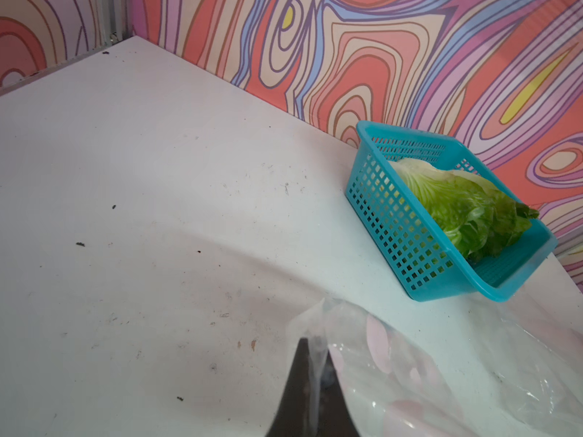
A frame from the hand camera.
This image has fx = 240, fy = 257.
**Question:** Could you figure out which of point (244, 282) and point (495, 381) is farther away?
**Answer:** point (495, 381)

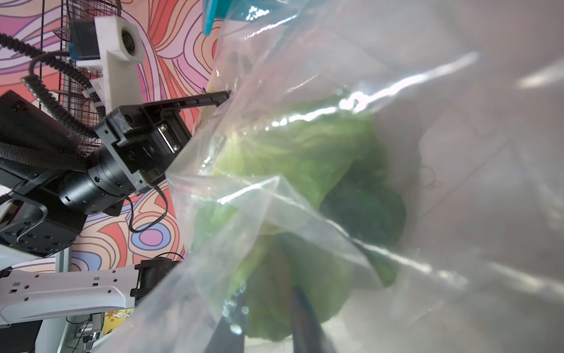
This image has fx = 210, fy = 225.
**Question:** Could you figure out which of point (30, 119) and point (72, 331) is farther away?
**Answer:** point (72, 331)

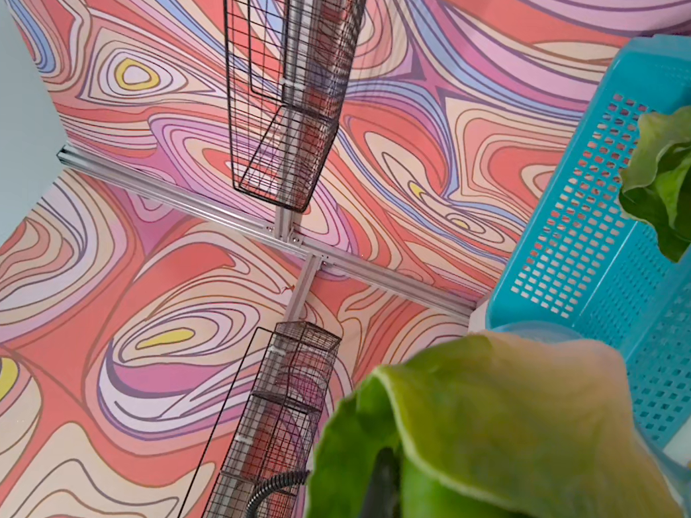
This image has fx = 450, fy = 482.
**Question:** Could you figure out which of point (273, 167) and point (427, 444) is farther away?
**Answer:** point (273, 167)

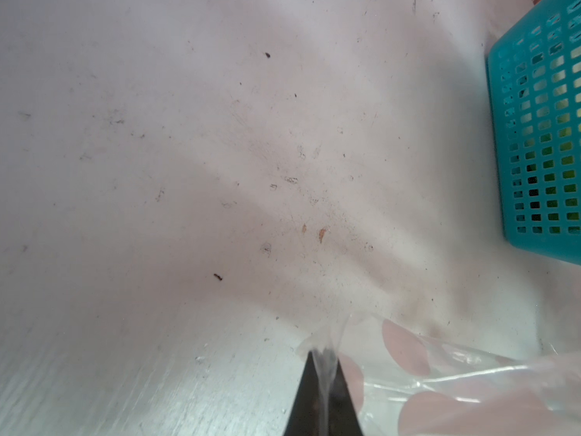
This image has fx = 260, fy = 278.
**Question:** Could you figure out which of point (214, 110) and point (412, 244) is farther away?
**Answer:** point (412, 244)

